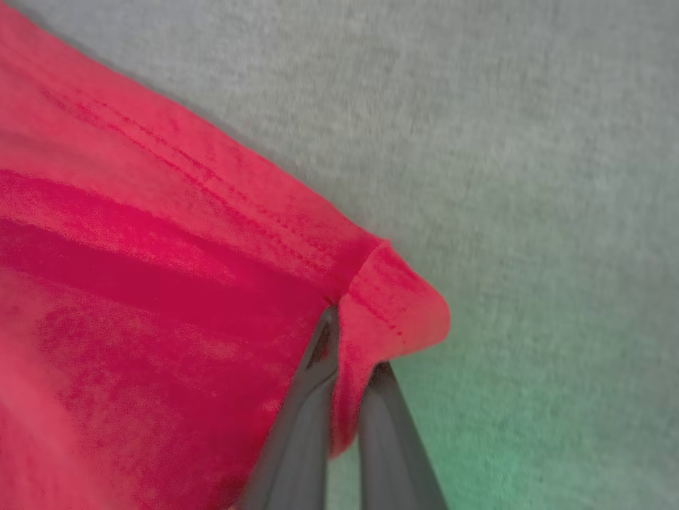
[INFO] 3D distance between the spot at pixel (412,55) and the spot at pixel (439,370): 10.6 cm
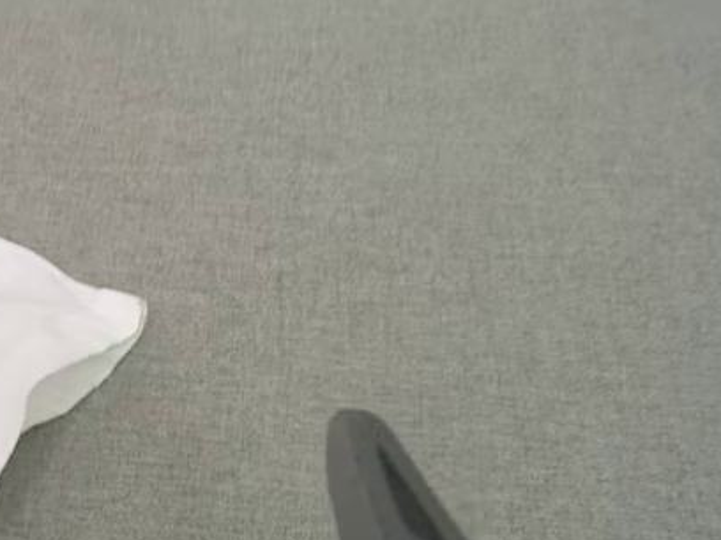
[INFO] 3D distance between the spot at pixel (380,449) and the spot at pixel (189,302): 15.4 cm
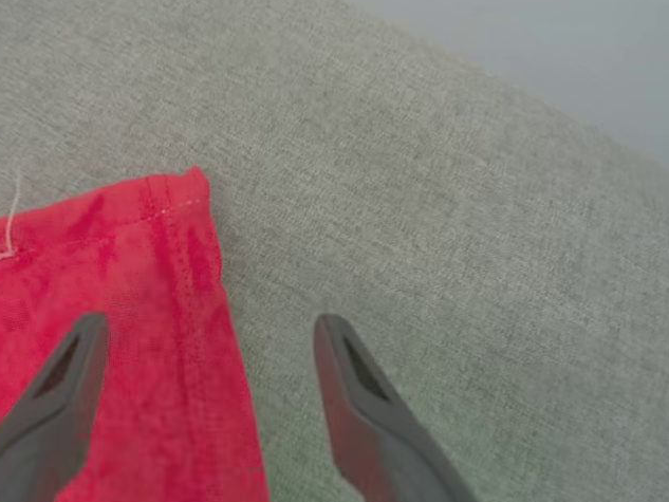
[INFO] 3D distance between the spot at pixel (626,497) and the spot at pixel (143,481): 14.5 cm
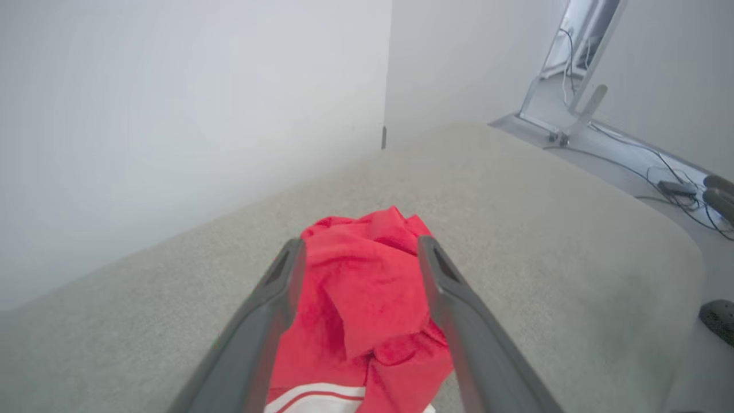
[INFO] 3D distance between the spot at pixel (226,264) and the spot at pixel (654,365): 46.1 cm
